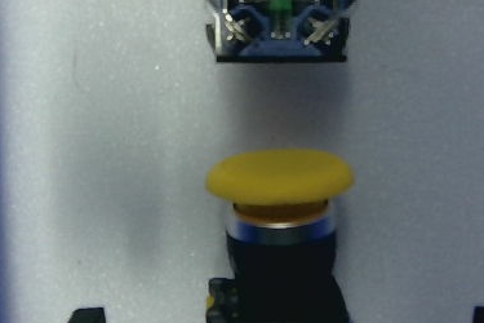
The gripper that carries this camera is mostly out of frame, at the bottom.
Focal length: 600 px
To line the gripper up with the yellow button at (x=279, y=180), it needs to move 0.4 centimetres to the left.
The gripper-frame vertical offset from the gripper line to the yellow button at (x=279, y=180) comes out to 3.8 centimetres up.
